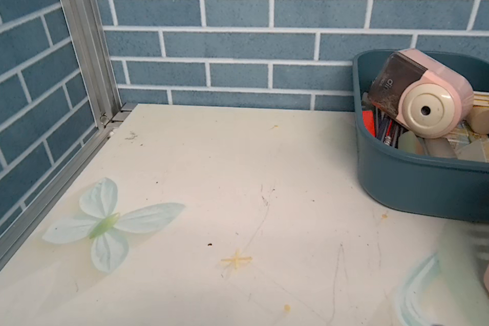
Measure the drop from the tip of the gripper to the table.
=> 13.0 centimeters
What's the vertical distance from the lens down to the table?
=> 22.4 centimeters
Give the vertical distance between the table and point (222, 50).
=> 6.1 centimeters
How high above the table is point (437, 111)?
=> 6.3 centimeters
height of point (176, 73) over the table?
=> 2.7 centimeters
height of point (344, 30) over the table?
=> 8.9 centimeters
